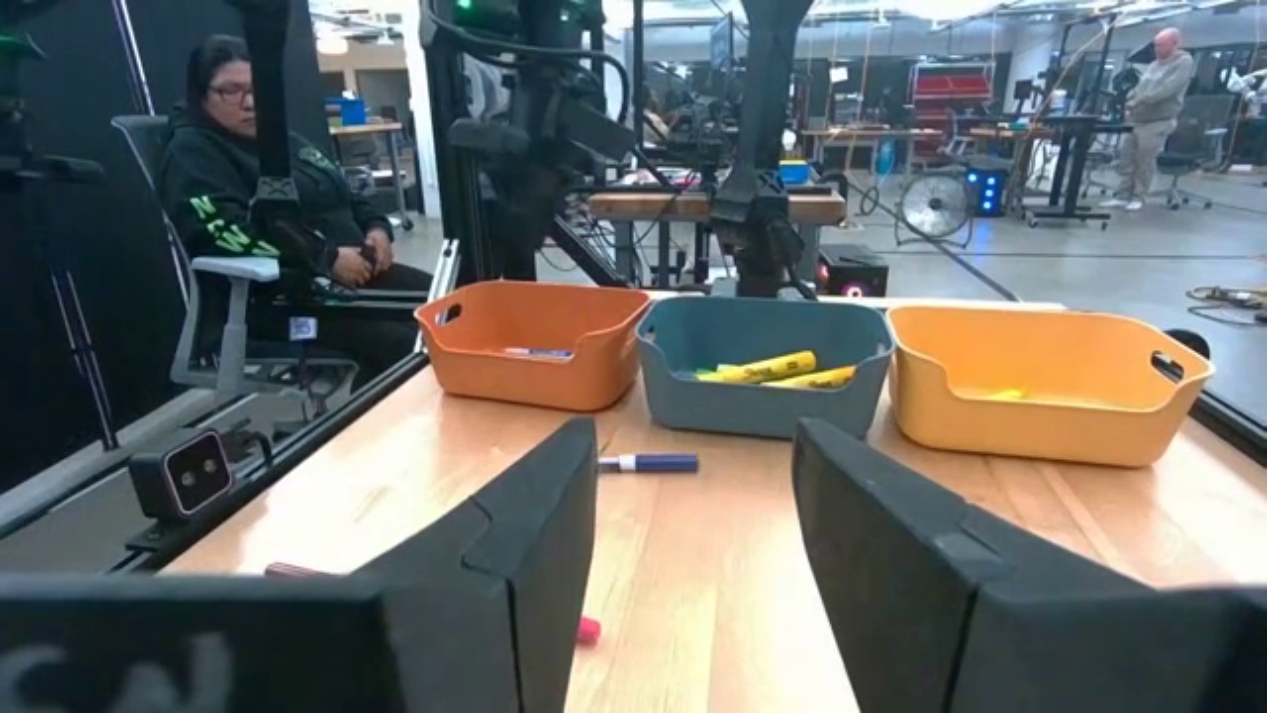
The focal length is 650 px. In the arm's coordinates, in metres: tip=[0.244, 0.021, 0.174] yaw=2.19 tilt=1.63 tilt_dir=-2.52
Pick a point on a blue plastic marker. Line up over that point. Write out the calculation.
Blue plastic marker: pixel (640, 462)
Going straight down, the gripper lands: below the image
Gap right in the image ~ -0.011 m
Gap up in the image ~ 0.339 m
Image right, in the arm's axes = (cos(yaw), sin(yaw)) = (cos(2.19), sin(2.19)) = (-0.580, 0.814)
Image up, in the arm's axes = (-sin(yaw), cos(yaw)) = (-0.814, -0.580)
Move = gap right * image right + gap up * image up = -0.011 * (-0.580, 0.814) + 0.339 * (-0.814, -0.580) = (-0.270, -0.206) m
New position = tip + move = (0.244, 0.021) + (-0.270, -0.206) = (-0.026, -0.185) m
Length of the move = sqrt((-0.270)**2 + (-0.206)**2) = 0.340 m
Lined up before moving (within 0.02 m)? 0.340 >= 0.02, so no
